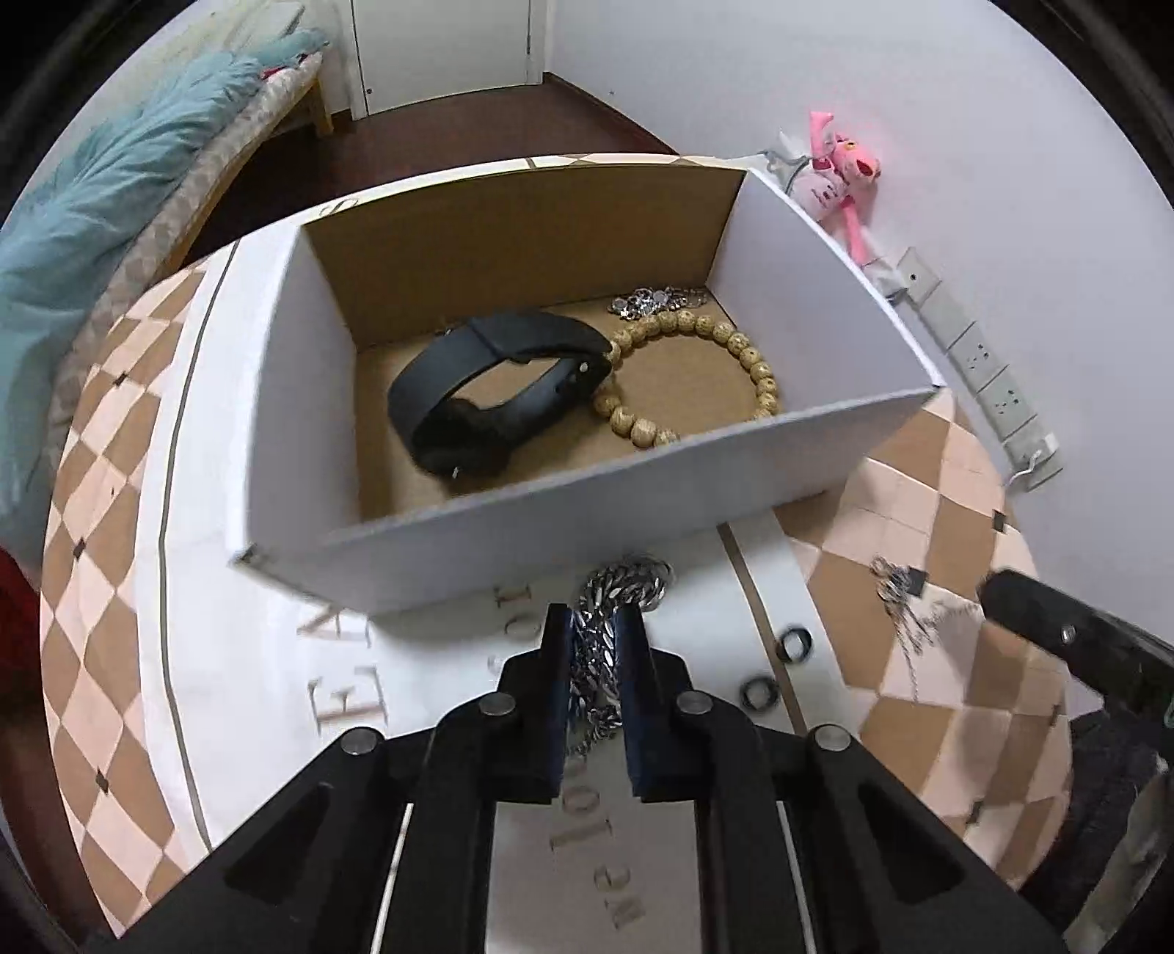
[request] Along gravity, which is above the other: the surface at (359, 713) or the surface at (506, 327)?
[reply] the surface at (506, 327)
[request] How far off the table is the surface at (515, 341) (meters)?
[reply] approximately 0.048 m
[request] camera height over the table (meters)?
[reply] approximately 0.140 m
